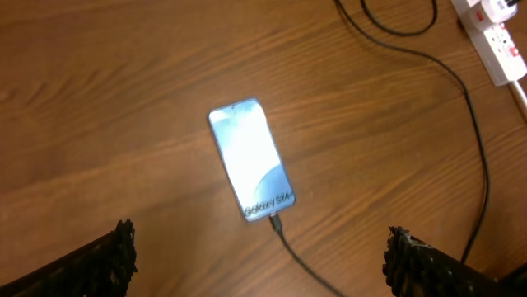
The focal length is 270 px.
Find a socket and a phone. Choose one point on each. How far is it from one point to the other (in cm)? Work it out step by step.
Socket: pixel (494, 34), depth ≈ 47.8 cm
Phone: pixel (251, 161), depth ≈ 36.3 cm
Offset in the image plane ≈ 48.6 cm
Depth offset = 47.8 − 36.3 = 11.5 cm
Distance = √(offset in the image plane² + depth offset²) = √(48.6² + 11.5²) = 49.9 cm
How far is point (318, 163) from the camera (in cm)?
39.0
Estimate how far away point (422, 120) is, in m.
0.443
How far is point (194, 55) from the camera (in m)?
0.383
